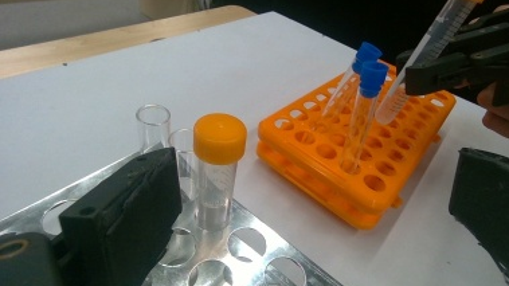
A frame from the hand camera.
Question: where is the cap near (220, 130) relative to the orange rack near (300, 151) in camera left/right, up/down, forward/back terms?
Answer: 38 mm left / 7 mm up / 119 mm back

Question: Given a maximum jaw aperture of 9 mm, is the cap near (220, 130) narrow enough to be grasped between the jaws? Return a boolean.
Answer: false

